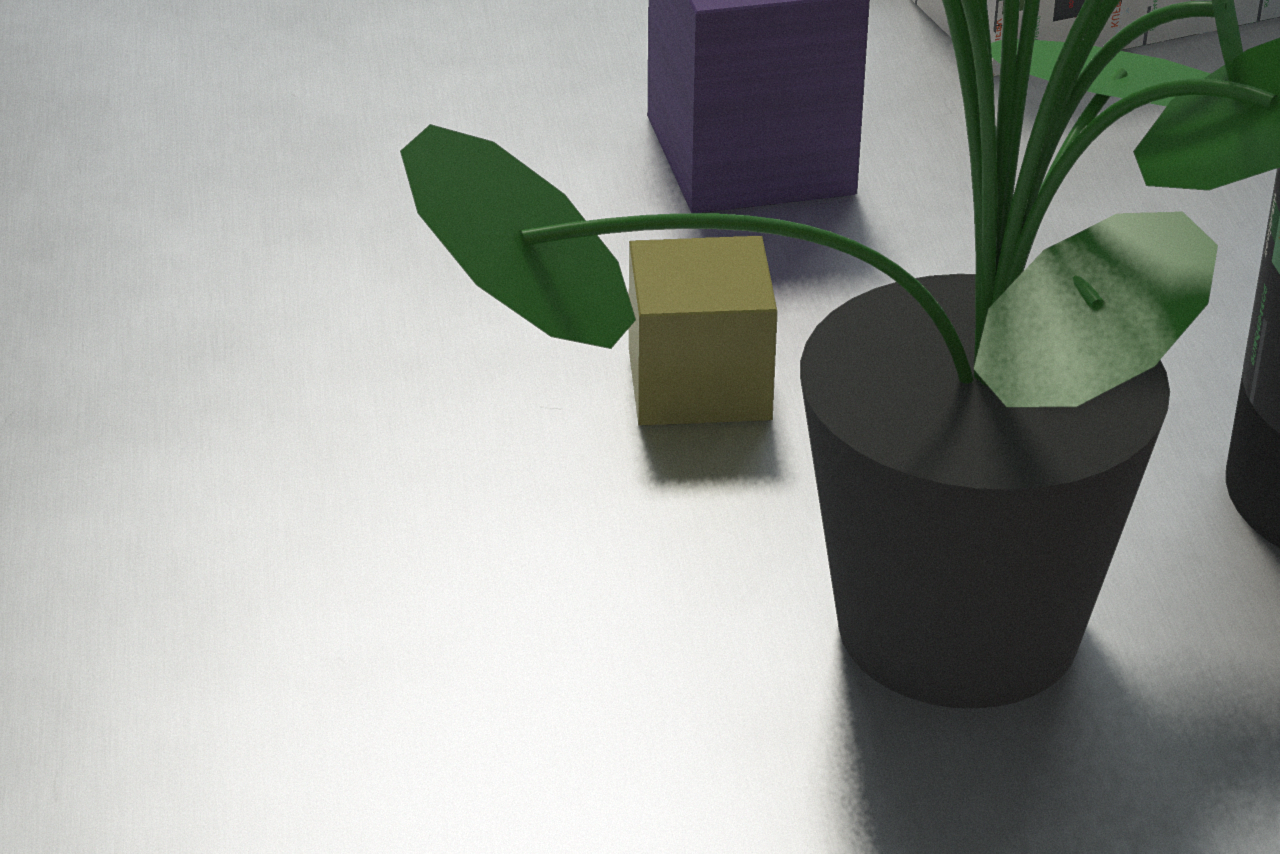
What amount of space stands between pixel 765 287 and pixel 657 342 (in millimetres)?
40

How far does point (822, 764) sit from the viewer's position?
76.4 cm

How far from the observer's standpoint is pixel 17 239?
0.98 m

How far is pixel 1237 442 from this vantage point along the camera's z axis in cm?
85.2

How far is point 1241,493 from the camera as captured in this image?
0.85 metres

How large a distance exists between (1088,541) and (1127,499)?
0.053 feet

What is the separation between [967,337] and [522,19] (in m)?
0.40

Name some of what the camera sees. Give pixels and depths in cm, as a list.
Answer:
- cube [702,330]: 86.9 cm

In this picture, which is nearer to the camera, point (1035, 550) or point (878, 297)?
point (1035, 550)

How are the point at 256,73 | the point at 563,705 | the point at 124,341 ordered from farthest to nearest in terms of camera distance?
1. the point at 256,73
2. the point at 124,341
3. the point at 563,705

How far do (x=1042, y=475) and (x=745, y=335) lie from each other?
17.3cm

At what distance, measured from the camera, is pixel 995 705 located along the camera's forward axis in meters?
0.78

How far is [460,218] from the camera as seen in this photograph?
26.05 inches

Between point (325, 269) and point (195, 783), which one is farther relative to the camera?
point (325, 269)

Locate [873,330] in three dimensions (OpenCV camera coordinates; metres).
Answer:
(0.067, -0.028, 0.774)

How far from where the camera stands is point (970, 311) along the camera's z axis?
78.2cm

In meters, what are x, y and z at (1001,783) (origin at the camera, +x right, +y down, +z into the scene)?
(0.101, 0.100, 0.759)

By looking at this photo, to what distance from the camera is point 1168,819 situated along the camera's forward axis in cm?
74.8
